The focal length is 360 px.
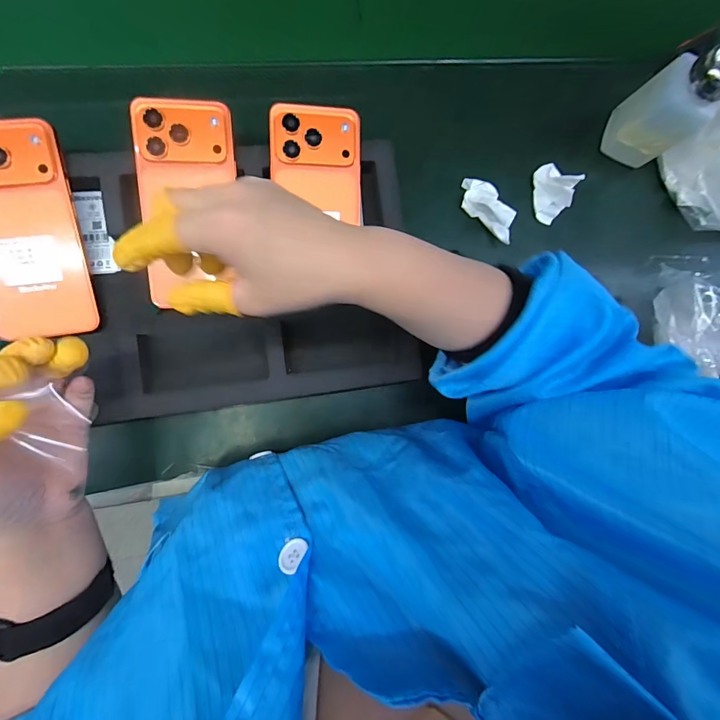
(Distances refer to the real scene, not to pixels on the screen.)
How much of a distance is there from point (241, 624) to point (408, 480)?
0.121m

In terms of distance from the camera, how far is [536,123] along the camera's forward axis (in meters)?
0.390

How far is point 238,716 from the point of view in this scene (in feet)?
0.489

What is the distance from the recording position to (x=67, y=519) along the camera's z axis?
23.1cm

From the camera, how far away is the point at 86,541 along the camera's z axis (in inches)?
9.58

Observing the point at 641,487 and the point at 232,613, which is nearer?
the point at 641,487

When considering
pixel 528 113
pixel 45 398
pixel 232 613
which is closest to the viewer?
pixel 232 613

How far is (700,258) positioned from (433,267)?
0.354 meters

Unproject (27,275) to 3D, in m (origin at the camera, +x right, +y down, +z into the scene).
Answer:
(-0.265, -0.067, 0.290)

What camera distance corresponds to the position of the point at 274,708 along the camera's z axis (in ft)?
0.501

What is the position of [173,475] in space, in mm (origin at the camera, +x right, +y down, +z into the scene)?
(-168, 104, 327)

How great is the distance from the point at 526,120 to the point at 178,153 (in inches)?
13.82

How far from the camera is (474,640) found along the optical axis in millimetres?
162

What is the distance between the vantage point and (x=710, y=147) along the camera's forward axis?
0.361 metres

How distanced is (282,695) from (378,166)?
366mm

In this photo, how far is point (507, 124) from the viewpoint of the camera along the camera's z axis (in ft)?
1.287

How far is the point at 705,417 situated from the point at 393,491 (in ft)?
0.561

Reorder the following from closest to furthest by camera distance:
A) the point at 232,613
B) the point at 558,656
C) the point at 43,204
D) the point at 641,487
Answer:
1. the point at 558,656
2. the point at 641,487
3. the point at 232,613
4. the point at 43,204

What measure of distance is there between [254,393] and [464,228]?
26.7 cm

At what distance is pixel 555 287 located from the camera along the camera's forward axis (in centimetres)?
22.2

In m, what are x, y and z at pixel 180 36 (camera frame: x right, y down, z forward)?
(-0.336, -0.604, 0.677)

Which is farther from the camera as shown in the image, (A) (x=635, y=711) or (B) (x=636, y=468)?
(B) (x=636, y=468)

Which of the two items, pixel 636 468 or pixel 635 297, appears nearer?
pixel 636 468
